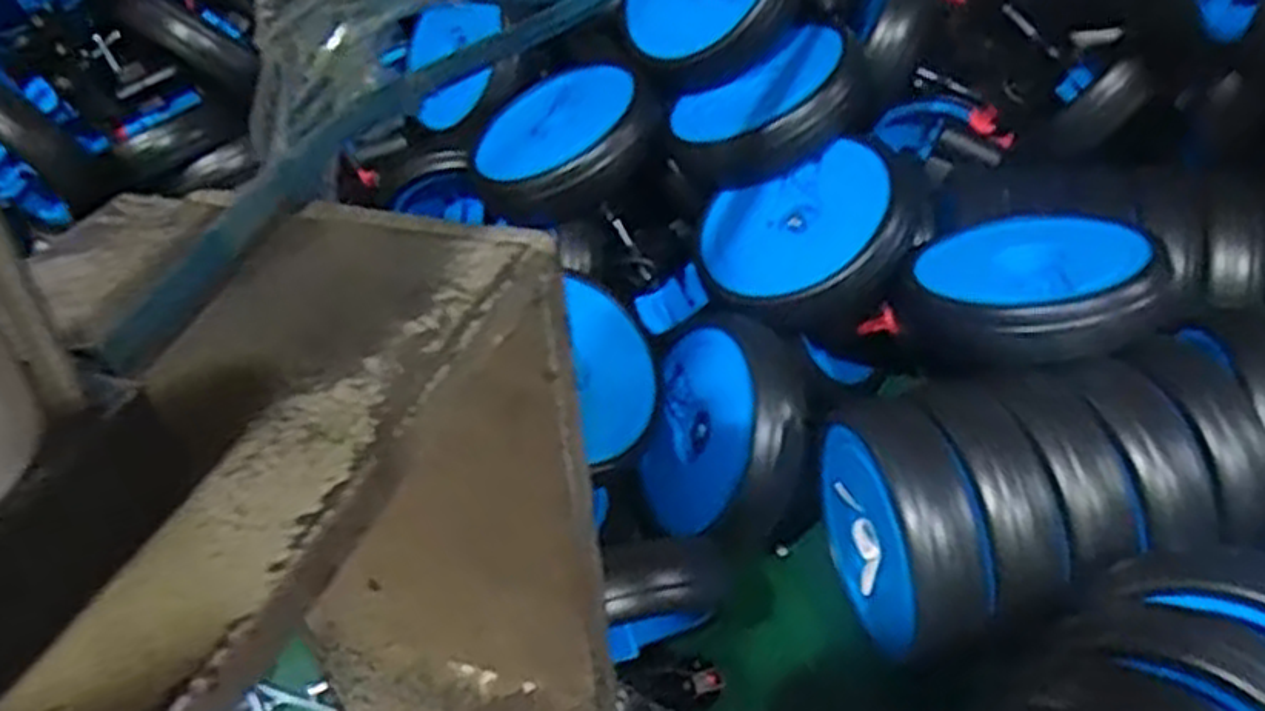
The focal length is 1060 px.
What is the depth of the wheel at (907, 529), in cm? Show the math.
Edge pixels: (863, 400), (940, 651)
Real span ≈ 12.5 cm
Span in the image = sqrt((940 - 863)^2 + (651 - 400)^2) = 263 px
Distance = focal length * real span / span in the image = 1060 * 12.5 / 263 = 50.4 cm
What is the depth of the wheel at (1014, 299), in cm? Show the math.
Edge pixels: (892, 303), (1171, 275)
Real span ≈ 14.6 cm
Span in the image = sqrt((1171 - 892)^2 + (303 - 275)^2) = 280 px
Distance = focal length * real span / span in the image = 1060 * 14.6 / 280 = 55.3 cm
